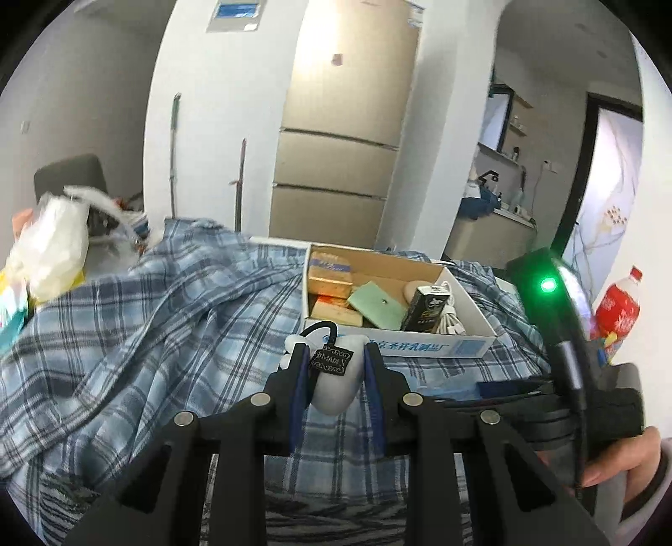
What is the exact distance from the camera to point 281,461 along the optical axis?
0.16 meters

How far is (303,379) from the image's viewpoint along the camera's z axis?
97 millimetres

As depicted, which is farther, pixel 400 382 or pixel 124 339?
pixel 124 339

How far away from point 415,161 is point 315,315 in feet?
4.65

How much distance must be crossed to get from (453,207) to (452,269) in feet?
3.44

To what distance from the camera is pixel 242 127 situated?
1.27m

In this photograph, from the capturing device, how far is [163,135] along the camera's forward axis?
3.776 ft

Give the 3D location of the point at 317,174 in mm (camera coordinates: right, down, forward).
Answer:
(-78, -469, 1048)

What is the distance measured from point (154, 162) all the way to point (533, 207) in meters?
2.84

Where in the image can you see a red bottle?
[618, 309]

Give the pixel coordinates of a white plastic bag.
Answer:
(51, 248)

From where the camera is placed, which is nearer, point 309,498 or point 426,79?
point 309,498

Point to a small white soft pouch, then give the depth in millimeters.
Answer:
[338, 389], 108 millimeters

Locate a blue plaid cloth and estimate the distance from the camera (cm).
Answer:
[168, 319], 22.3 cm

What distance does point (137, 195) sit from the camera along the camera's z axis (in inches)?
104.98

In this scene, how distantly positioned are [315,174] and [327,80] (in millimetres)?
436

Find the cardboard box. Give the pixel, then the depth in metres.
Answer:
(420,347), 0.269 metres

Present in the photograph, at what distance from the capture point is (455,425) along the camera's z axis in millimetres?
64

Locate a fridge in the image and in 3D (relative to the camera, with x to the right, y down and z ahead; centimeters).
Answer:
[340, 147], at (2.1, -58.1, 99.8)

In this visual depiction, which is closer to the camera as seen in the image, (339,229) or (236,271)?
(236,271)

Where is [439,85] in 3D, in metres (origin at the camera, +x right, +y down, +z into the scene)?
(0.581, -1.115, 1.049)

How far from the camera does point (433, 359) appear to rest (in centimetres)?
28.2

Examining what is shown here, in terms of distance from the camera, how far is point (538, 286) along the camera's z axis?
0.363 feet
